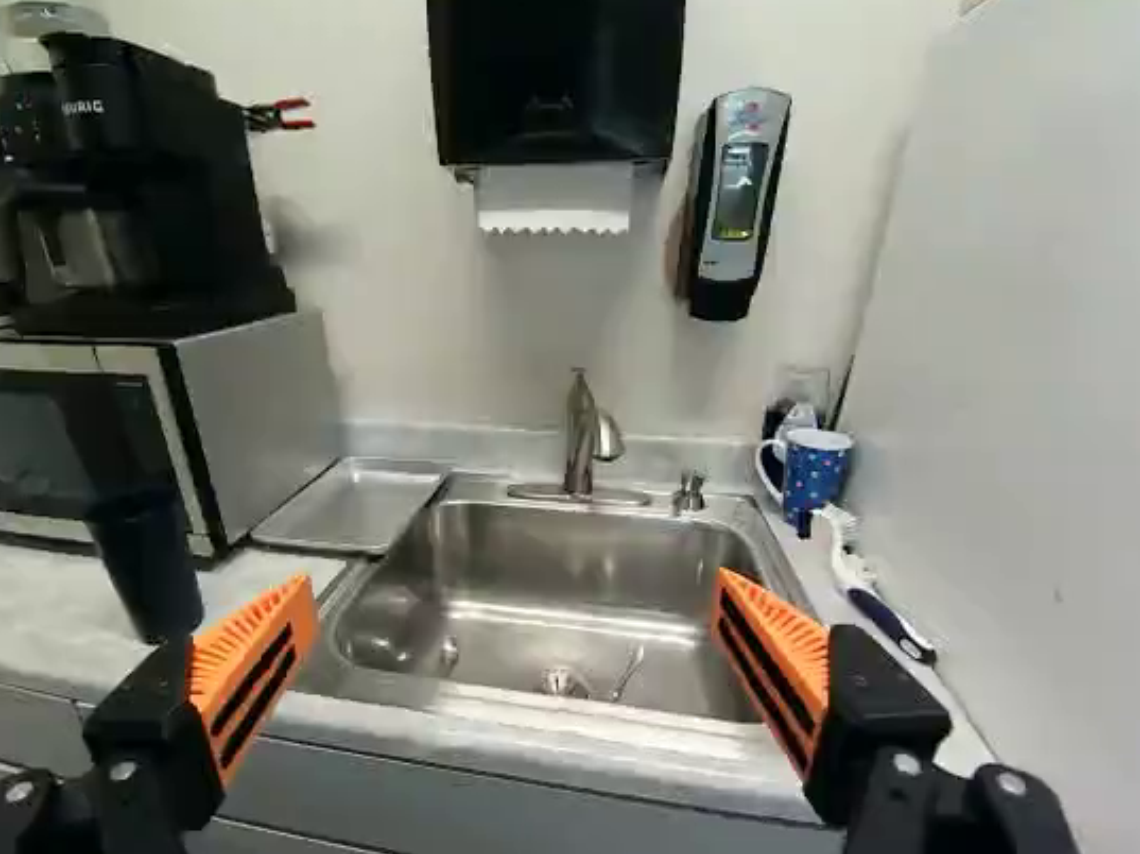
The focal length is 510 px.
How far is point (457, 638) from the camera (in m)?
0.886
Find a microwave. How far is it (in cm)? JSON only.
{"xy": [30, 432], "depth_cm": 67.4}
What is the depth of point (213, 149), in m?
0.682
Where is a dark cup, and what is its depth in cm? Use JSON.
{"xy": [139, 532], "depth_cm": 53.2}
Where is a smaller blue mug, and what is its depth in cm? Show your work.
Position in the image: (818, 453)
Endpoints: (789, 431), (831, 500)
Size in pixels = √((831 - 789)² + (500 - 431)²) = 81 px
Real size ≈ 12.1 cm
Distance = focal length × real size / size in pixels = 510 × 12.1 / 81 = 76.2 cm
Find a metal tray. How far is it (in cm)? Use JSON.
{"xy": [359, 502], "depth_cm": 91.5}
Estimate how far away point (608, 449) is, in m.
0.667
